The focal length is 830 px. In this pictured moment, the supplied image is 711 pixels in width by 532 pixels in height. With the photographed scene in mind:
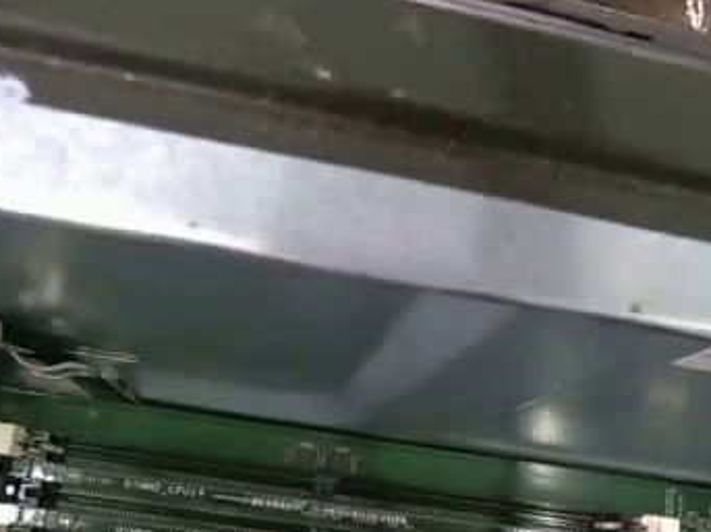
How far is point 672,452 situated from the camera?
0.164m

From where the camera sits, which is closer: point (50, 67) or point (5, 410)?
point (50, 67)

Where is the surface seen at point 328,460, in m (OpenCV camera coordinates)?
(-0.006, 0.046, 0.191)

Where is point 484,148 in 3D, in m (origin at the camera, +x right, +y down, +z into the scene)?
(0.008, -0.007, 0.054)

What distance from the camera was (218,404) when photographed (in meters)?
0.181

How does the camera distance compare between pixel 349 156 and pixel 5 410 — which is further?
pixel 5 410

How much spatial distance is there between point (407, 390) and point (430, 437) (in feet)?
0.155

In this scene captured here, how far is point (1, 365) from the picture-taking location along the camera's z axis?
0.168 m

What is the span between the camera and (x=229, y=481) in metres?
0.186

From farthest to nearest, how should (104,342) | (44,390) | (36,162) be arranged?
1. (44,390)
2. (104,342)
3. (36,162)

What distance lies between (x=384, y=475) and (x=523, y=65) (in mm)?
152

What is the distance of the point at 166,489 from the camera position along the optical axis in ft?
0.603

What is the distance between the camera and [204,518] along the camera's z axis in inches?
7.21

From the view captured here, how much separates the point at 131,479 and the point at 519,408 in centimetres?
9.2

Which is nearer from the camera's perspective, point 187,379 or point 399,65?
point 399,65

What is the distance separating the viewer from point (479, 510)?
0.632 ft

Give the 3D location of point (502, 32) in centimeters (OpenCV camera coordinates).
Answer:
(0.9, -1.5, 5.4)

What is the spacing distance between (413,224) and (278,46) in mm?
14

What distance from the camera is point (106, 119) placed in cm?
5.0

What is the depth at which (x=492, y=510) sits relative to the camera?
0.193 m

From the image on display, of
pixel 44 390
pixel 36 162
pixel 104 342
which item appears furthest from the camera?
pixel 44 390
